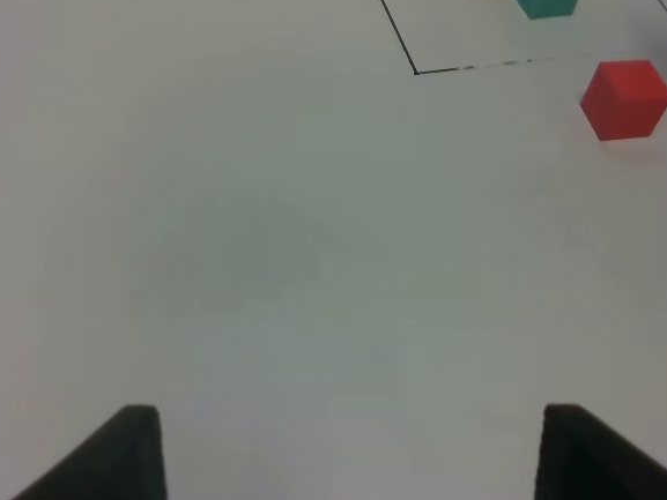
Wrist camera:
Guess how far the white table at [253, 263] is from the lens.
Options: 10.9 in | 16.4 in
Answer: 16.4 in
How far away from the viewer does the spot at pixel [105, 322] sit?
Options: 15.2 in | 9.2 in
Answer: 15.2 in
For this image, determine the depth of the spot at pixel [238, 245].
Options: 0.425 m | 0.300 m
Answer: 0.425 m
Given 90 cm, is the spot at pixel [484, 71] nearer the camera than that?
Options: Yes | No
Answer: Yes
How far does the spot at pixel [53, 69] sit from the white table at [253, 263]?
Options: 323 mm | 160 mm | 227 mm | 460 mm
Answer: 227 mm
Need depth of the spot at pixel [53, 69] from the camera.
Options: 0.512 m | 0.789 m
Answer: 0.512 m
